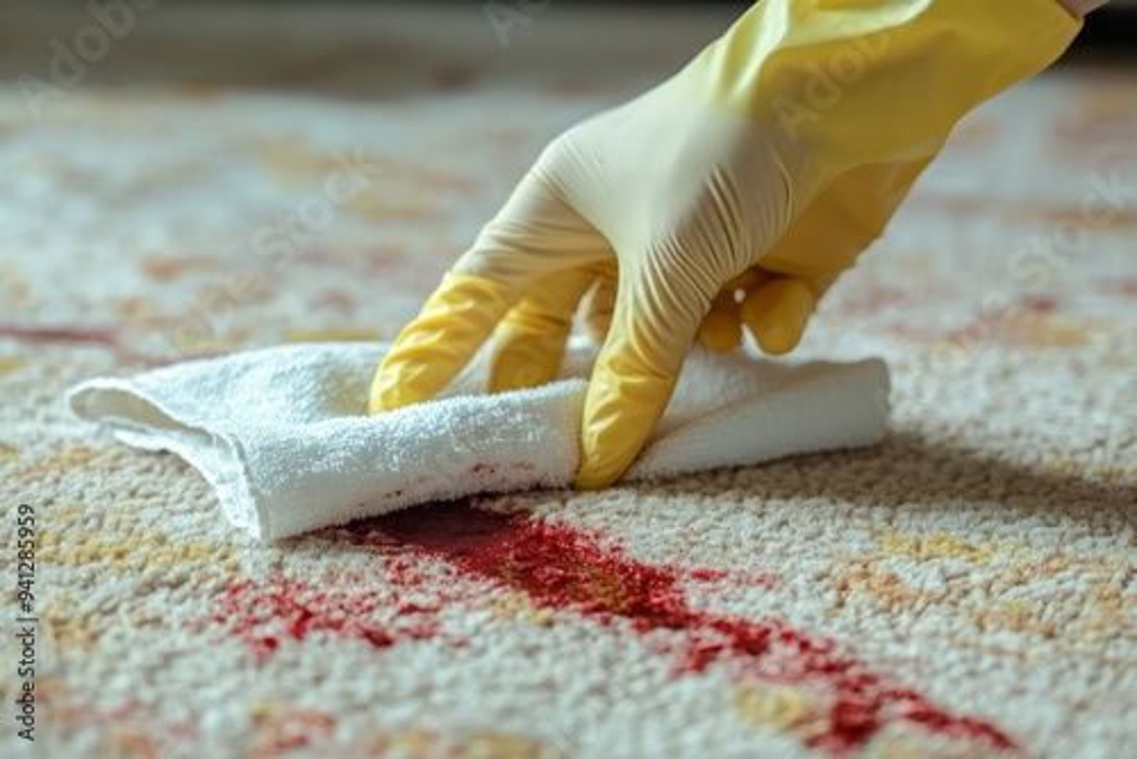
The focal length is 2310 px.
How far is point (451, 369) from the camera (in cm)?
79.5
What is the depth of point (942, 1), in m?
0.741
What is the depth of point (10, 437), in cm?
81.4
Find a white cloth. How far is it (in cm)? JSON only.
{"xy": [458, 437], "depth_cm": 75.4}
